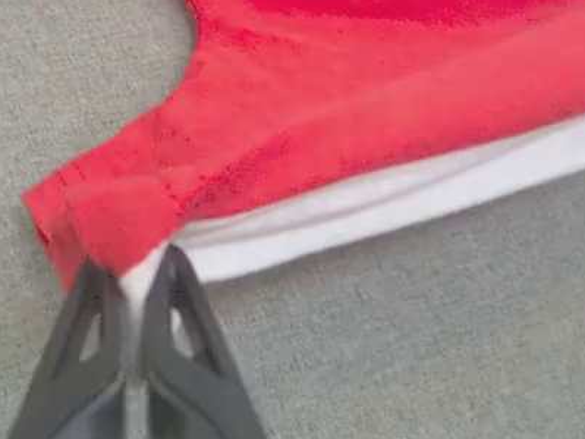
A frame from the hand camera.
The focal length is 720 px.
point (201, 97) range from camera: 24 centimetres.
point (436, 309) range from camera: 26 centimetres.
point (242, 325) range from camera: 23 centimetres.
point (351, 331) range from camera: 24 centimetres.
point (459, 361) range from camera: 25 centimetres.
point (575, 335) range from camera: 27 centimetres.
